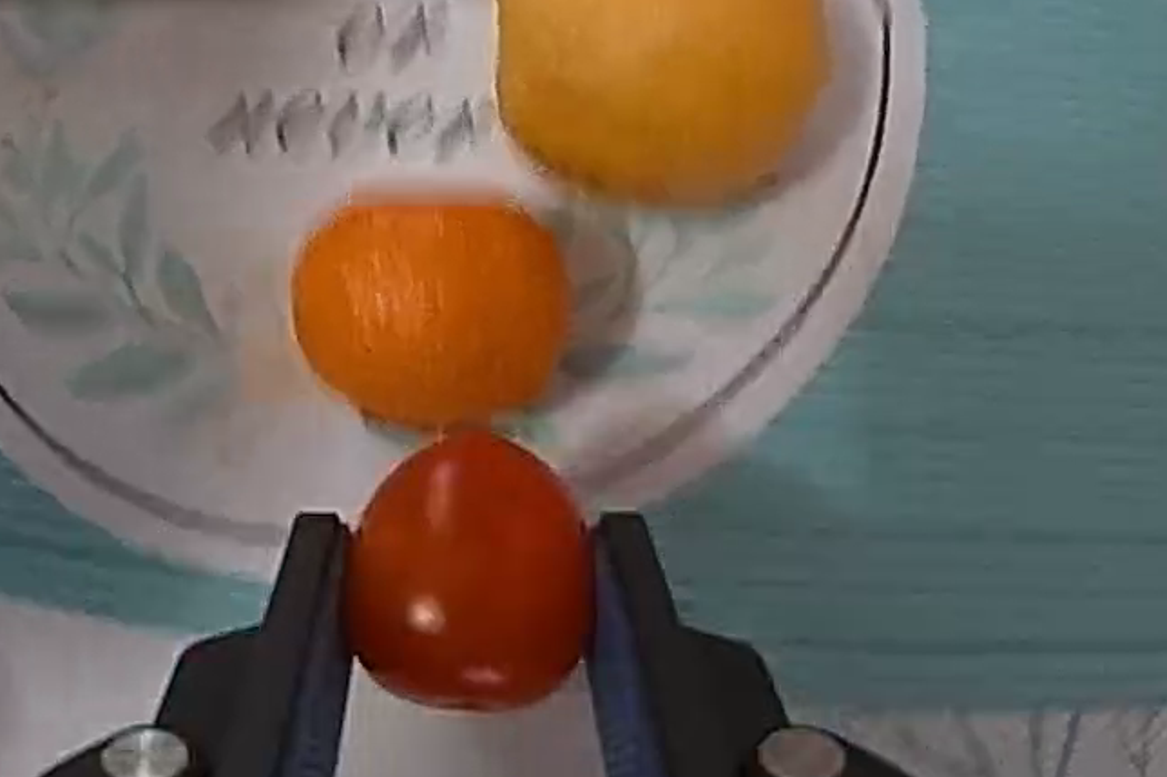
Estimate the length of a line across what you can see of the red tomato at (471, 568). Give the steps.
Real size ≈ 3.0 cm
Edges: (459, 709), (485, 427)
Apparent size = sqrt((485 - 459)^2 + (709 - 427)^2) = 283 px
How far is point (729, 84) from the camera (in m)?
0.147
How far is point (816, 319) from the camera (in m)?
0.172
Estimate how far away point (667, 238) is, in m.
0.181
